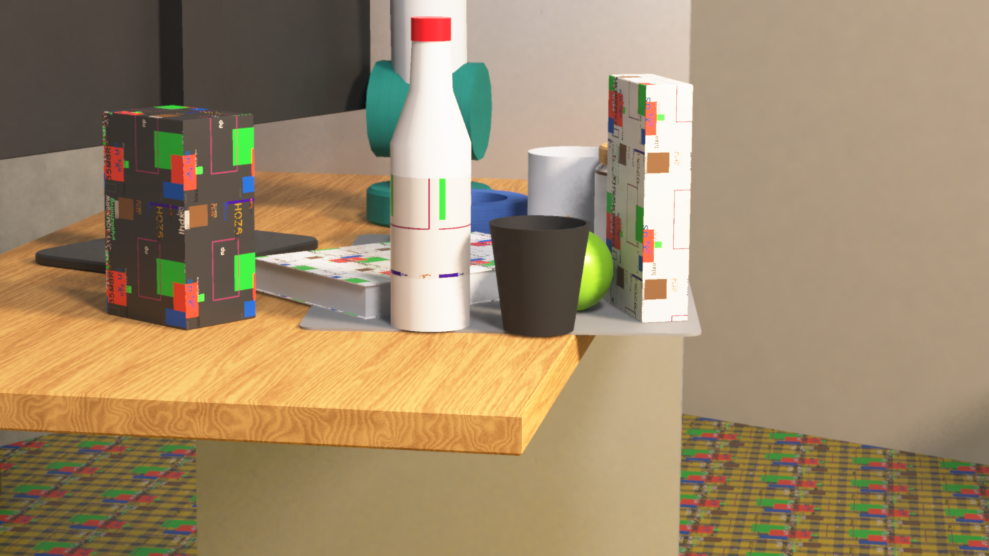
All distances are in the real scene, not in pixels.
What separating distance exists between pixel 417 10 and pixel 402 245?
1.751ft

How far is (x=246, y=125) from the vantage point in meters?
1.689

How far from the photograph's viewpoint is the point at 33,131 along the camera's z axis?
1.824 metres

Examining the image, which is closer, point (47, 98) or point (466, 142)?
point (466, 142)

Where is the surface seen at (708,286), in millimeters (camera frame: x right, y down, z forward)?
(468, 19, 4885)

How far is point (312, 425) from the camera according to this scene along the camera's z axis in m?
1.441

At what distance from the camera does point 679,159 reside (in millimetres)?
1686

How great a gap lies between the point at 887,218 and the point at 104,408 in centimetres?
332.6

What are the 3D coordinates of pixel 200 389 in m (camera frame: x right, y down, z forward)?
(-0.194, 0.074, 1.479)

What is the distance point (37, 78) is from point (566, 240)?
48.4cm

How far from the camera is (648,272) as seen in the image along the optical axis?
169.5 centimetres

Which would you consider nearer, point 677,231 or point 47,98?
point 677,231

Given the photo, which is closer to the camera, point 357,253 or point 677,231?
point 677,231

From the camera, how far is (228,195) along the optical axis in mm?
1684

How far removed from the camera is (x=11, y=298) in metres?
1.792

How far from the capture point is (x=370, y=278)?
173.2cm

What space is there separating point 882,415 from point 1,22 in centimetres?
317.5
